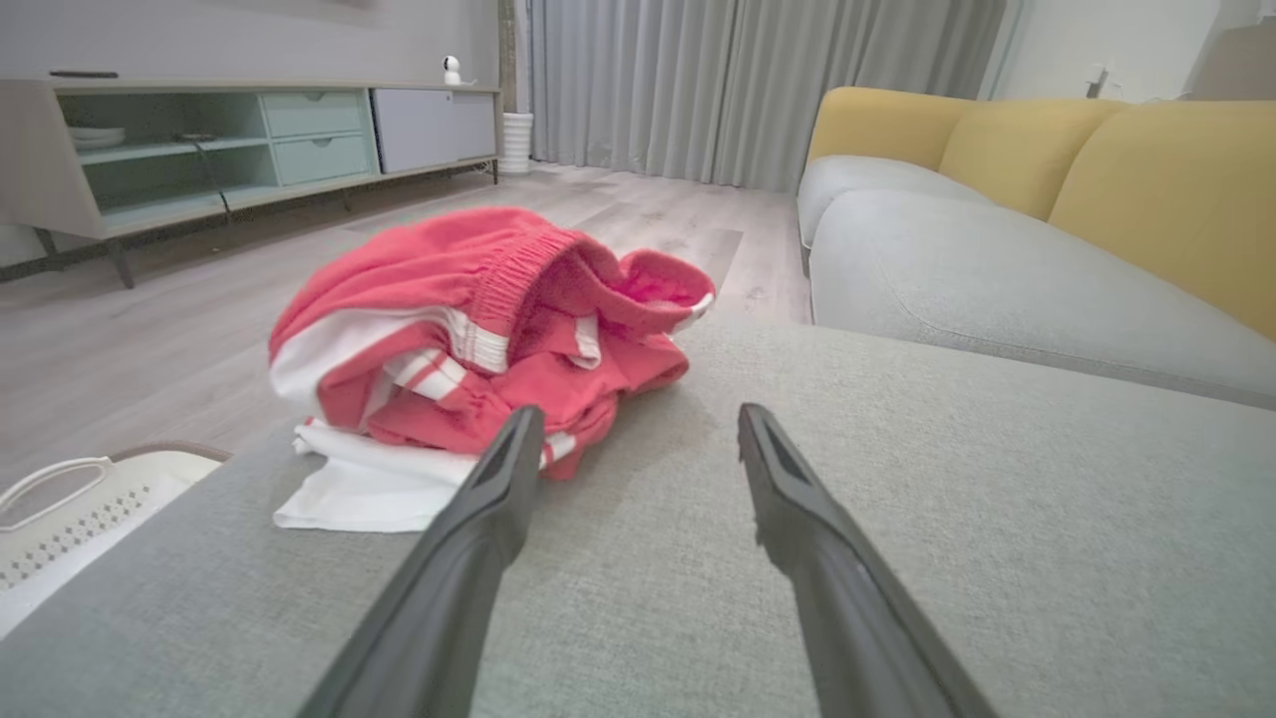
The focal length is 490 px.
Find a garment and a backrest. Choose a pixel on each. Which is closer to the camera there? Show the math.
Garment: pixel (480, 317), depth: about 18.9 cm
Backrest: pixel (1167, 195), depth: about 92.9 cm
Depths: 18.9 < 92.9
Answer: garment
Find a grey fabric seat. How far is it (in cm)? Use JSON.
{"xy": [945, 272], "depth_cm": 69.1}
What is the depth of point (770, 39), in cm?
311.2
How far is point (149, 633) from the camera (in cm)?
17.2
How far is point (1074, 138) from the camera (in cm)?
131.5
